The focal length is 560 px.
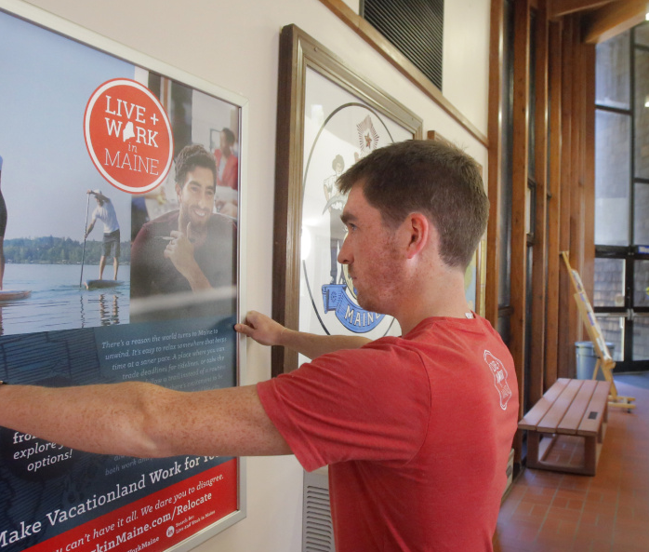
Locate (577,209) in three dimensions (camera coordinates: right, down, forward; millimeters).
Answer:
(3836, -986, 8442)

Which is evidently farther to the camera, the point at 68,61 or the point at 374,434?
the point at 68,61

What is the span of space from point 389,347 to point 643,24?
39.6 ft

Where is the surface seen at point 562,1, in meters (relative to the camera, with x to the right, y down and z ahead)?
(2.79, -3.19, 6.68)

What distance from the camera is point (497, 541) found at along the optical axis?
3.48 m

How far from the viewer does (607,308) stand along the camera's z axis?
9969 mm

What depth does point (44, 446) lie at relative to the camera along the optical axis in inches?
39.5

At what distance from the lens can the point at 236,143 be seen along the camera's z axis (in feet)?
5.02

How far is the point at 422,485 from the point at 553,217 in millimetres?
6876

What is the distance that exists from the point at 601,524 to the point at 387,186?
11.7ft

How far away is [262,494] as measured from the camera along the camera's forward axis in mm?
1703

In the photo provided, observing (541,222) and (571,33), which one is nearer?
(541,222)

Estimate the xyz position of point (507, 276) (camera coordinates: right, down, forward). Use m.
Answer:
(1.69, 0.01, 5.13)

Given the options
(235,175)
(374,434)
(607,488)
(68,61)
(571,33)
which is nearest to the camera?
(374,434)

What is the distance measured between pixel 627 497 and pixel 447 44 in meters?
3.53

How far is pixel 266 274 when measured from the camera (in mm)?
1738

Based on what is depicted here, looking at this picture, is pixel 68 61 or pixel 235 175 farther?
pixel 235 175

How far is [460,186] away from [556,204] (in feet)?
21.4

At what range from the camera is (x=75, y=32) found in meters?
1.07

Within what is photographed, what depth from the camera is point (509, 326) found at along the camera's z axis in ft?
17.2

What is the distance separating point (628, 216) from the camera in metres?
10.3

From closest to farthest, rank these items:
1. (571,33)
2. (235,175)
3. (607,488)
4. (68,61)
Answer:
(68,61) → (235,175) → (607,488) → (571,33)

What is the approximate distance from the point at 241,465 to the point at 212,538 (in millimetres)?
200
